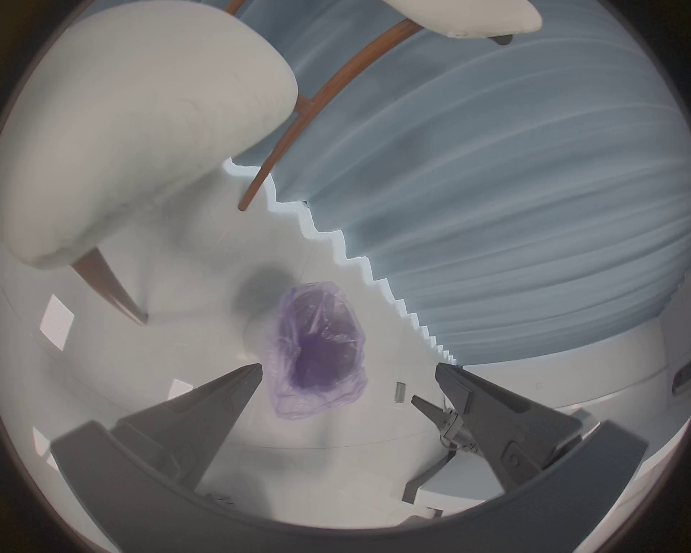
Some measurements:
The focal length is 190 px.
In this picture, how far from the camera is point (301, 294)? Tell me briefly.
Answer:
It's roughly 41.1 cm from the lens.
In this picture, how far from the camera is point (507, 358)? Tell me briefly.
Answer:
It's roughly 139.8 cm from the lens.
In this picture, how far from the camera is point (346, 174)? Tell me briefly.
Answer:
It's roughly 55.7 cm from the lens.
